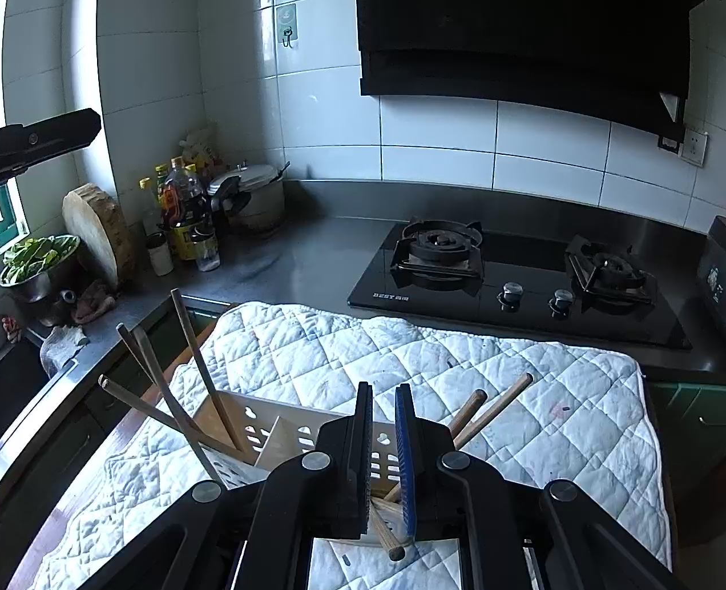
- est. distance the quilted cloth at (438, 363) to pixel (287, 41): 1004 millimeters
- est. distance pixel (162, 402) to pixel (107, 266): 498 millimeters
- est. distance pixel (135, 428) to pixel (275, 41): 1081 millimeters
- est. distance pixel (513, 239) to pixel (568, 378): 547 millimeters
